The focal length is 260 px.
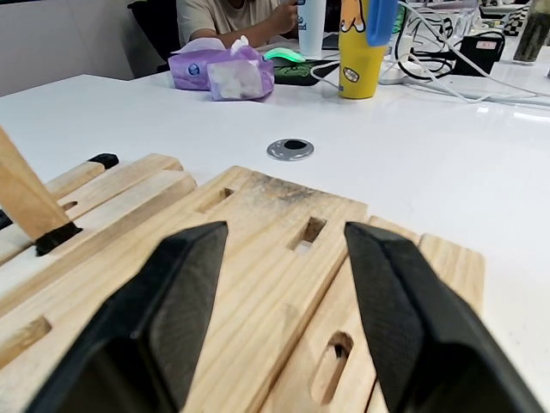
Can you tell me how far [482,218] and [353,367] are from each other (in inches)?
6.89

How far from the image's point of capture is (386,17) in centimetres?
36.0

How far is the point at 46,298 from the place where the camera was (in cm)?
14.7

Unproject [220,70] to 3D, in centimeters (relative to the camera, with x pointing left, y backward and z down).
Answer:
(9.8, -44.6, -25.4)

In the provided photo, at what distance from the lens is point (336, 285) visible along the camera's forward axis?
14.8 centimetres

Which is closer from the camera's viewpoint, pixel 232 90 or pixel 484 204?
pixel 484 204

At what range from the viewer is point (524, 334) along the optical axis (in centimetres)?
13.8

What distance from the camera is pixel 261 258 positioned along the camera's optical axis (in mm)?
163

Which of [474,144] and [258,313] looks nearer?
[258,313]

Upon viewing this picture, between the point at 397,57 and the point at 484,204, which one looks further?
the point at 397,57

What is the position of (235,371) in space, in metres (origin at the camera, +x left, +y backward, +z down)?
(0.019, -0.114, 0.066)

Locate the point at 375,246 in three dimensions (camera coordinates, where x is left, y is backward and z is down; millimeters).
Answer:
(-28, -75, 8)

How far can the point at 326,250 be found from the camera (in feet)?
0.542

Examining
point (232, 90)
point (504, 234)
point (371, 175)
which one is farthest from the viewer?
point (232, 90)

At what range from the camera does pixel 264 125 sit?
390 millimetres

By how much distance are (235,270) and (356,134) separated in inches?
10.86

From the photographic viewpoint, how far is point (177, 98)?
0.518m

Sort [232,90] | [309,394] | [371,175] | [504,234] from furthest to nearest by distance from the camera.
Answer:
[232,90], [371,175], [504,234], [309,394]

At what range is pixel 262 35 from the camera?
870 mm

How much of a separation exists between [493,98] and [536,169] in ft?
0.818

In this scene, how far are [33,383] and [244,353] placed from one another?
0.095 m

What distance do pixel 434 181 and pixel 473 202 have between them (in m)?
0.040

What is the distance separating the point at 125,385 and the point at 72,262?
0.163 meters
